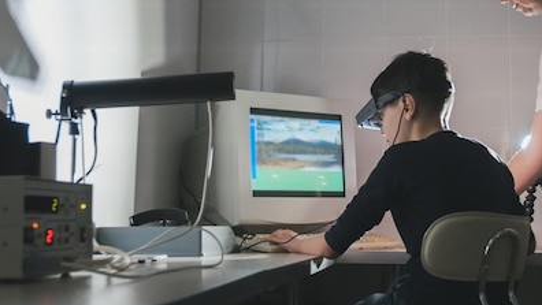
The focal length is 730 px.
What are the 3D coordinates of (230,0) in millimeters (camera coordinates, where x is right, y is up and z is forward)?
(-160, 605, 2912)

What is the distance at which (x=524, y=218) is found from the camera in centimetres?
157

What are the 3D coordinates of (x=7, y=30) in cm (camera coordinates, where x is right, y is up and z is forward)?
(-52, 24, 147)

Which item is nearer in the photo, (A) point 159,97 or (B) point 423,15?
(A) point 159,97

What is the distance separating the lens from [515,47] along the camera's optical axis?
2714mm

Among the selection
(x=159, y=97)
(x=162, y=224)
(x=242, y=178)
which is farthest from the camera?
(x=242, y=178)

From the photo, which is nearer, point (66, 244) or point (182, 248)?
point (66, 244)

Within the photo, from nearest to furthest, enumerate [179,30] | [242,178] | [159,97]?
[159,97] → [242,178] → [179,30]

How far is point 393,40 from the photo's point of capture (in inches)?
110

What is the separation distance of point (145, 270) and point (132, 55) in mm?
1189

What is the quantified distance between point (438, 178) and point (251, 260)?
1.51 feet

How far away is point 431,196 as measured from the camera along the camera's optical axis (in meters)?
1.57

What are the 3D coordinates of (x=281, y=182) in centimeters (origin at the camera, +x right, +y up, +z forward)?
(3, -9, 230)

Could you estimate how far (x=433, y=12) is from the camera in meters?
2.78

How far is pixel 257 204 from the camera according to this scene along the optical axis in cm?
223

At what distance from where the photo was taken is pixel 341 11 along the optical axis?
2.83m

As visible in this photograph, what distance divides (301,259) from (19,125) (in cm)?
61

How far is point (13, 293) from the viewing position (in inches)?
31.5

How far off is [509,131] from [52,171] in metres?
1.98

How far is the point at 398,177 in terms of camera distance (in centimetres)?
159

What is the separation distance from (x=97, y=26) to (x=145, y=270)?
1.02 m

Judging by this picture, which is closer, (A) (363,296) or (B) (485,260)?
(B) (485,260)

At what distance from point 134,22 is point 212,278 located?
143cm
